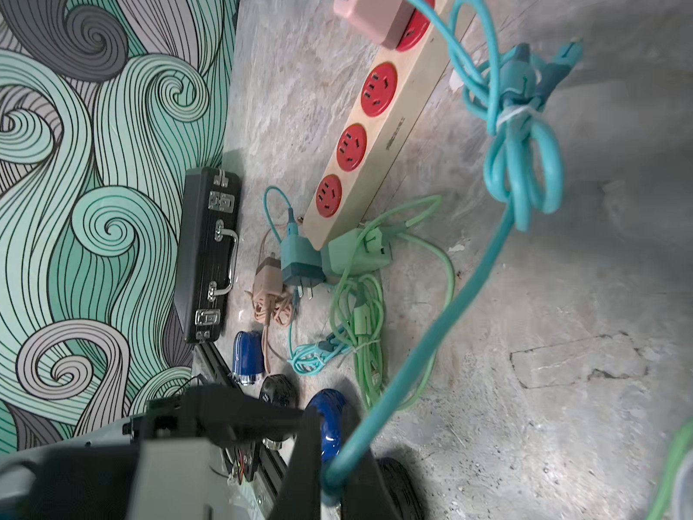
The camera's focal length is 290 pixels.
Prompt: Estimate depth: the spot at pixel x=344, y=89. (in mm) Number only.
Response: 305

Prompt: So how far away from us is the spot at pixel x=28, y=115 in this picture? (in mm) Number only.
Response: 463

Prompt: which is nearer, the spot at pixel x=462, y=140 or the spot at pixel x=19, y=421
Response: spot at pixel x=462, y=140

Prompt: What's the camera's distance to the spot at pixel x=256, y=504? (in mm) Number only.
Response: 400

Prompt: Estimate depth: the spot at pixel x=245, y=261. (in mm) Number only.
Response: 486

